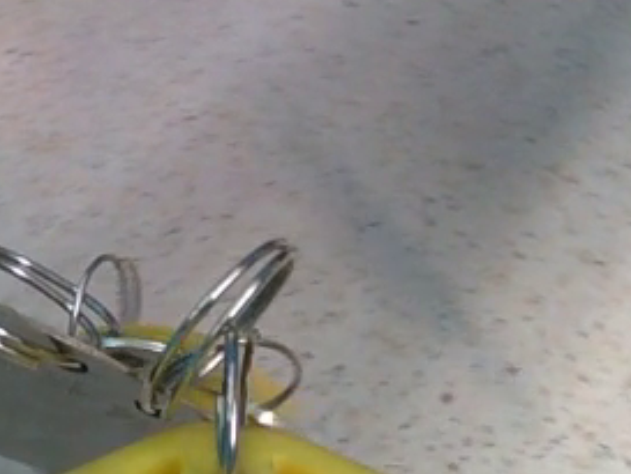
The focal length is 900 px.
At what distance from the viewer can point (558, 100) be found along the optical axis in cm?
37.9

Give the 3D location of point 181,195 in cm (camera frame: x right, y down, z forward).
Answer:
(-5.5, -1.7, 36.3)

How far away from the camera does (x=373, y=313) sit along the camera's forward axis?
1.076 ft

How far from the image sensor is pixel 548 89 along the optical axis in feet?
1.255

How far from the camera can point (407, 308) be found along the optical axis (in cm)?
32.9

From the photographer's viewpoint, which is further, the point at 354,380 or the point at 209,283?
the point at 209,283

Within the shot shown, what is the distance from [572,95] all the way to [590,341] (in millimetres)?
112

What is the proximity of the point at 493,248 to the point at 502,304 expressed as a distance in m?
0.023

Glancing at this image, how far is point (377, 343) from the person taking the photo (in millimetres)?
322

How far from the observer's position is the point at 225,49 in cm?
41.0

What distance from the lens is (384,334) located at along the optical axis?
12.72 inches

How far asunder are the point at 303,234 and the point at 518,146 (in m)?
0.094

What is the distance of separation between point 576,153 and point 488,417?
11.7cm

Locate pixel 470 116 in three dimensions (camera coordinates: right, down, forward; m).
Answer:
(0.063, -0.050, 0.377)

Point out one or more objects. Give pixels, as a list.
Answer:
- keyring (223, 317)

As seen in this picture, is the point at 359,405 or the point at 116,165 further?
the point at 116,165

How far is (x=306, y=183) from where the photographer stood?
36.2 centimetres
